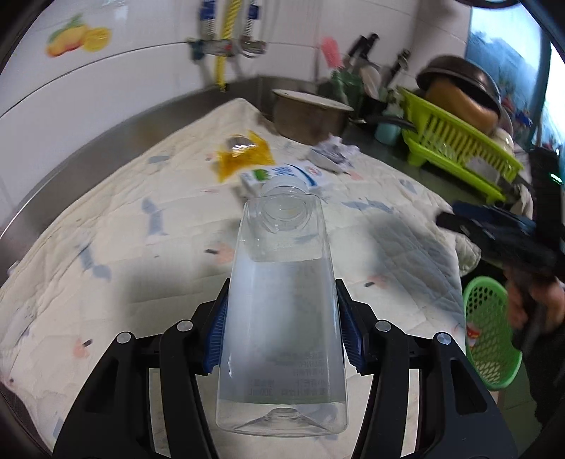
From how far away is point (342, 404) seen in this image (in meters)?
0.061

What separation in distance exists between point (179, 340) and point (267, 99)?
2.104 feet

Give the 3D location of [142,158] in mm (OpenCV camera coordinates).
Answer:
(-212, -104, 263)

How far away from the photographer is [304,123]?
407mm

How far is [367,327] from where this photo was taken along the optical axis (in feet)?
0.247

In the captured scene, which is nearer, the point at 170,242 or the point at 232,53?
the point at 170,242

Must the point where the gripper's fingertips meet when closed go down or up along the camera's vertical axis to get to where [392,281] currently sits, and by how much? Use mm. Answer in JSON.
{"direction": "down", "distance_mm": 28}

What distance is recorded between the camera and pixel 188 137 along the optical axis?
341mm

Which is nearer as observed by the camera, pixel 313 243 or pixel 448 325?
pixel 313 243

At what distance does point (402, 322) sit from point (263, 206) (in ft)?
0.617

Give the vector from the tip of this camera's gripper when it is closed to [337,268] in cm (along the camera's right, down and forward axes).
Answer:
(5.9, 1.1, 10.4)

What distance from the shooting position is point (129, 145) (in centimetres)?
23.6

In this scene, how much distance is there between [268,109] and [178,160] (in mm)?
365

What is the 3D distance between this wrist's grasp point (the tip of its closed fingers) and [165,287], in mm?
139

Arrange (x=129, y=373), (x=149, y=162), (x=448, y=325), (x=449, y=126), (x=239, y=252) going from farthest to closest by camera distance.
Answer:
(x=449, y=126) → (x=149, y=162) → (x=448, y=325) → (x=239, y=252) → (x=129, y=373)

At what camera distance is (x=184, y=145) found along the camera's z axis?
0.337 m

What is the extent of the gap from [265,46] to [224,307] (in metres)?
0.509

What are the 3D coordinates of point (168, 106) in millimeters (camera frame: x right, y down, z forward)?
(-189, -198, 277)

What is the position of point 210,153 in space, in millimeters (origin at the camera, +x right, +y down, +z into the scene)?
(-139, -139, 376)

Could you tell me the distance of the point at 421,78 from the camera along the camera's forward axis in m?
0.397

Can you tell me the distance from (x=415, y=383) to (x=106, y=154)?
0.445 metres

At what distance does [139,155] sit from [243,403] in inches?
13.07

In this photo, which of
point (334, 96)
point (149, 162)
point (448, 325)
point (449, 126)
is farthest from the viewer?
point (334, 96)

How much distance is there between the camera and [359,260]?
0.246m

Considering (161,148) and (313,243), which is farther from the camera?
(161,148)

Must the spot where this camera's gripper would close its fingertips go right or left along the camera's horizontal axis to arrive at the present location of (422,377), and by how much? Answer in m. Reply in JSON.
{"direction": "right", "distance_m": 0.054}

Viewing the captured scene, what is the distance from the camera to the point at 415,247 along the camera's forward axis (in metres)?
0.269
